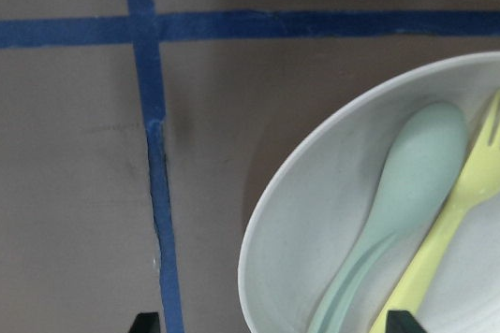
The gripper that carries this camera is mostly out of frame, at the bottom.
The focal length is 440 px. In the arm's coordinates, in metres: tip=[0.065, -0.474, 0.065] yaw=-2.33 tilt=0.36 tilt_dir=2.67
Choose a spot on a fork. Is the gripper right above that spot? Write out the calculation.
Fork: at (487, 172)
Where the gripper would land: (257, 250)
Error right in the image ≈ 0.103 m
Error up in the image ≈ 0.030 m
Image right, in the arm's axes = (cos(yaw), sin(yaw)) = (cos(-2.33), sin(-2.33)) = (-0.688, -0.725)
Image up, in the arm's axes = (-sin(yaw), cos(yaw)) = (0.725, -0.688)
Move = error right × image right + error up × image up = 0.103 × (-0.688, -0.725) + 0.030 × (0.725, -0.688) = (-0.049, -0.095) m
New position = tip + move = (0.065, -0.474) + (-0.049, -0.095) = (0.016, -0.569) m
Length of the move = √((-0.049)² + (-0.095)²) = 0.107 m
Lined up (within 0.02 m)? 0.107 ≥ 0.02, so no
